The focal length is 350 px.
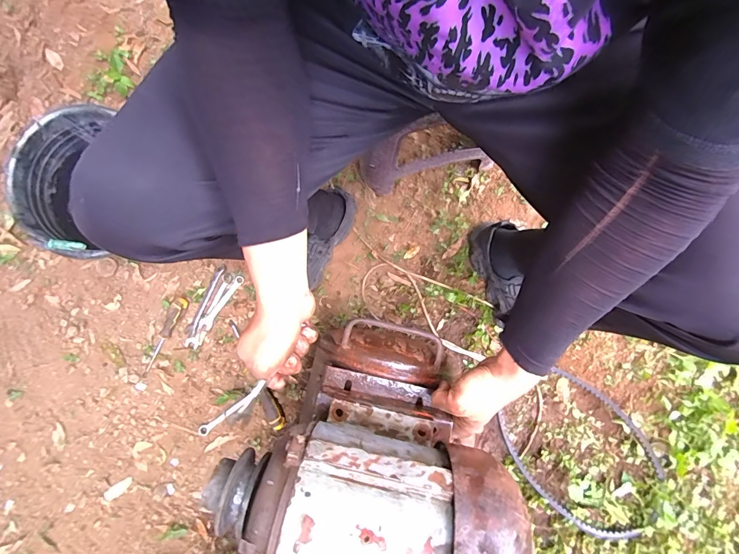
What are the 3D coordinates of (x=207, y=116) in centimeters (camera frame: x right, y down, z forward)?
(-13.9, -13.8, 30.3)

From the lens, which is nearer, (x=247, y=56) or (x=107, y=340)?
(x=247, y=56)

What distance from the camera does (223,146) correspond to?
310 millimetres

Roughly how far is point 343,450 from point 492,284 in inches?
20.07

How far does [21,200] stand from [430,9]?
0.757 meters

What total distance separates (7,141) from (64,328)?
0.457m

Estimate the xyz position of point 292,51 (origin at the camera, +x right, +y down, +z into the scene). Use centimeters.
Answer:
(-6.8, -19.9, 31.2)

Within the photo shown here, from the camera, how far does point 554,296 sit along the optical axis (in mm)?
341

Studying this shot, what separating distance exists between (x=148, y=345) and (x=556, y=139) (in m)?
0.846

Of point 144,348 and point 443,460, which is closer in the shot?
point 443,460

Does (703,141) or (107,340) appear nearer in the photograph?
(703,141)

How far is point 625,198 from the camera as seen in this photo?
0.283m

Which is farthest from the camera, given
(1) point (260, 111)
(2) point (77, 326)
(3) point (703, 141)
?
(2) point (77, 326)

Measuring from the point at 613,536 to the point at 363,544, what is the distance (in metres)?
0.711

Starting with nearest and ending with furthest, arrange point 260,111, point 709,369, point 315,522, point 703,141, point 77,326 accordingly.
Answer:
1. point 703,141
2. point 315,522
3. point 260,111
4. point 709,369
5. point 77,326

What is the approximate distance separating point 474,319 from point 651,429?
0.413 m

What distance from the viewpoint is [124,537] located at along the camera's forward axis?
0.719 metres

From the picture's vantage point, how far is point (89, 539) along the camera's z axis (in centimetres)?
71.7

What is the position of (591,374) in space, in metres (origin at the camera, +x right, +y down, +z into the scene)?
(0.474, 0.208, 0.754)

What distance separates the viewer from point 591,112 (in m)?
0.342

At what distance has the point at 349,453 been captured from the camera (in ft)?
0.993

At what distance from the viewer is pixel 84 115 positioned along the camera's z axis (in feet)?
2.066

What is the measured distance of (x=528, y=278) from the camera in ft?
1.201
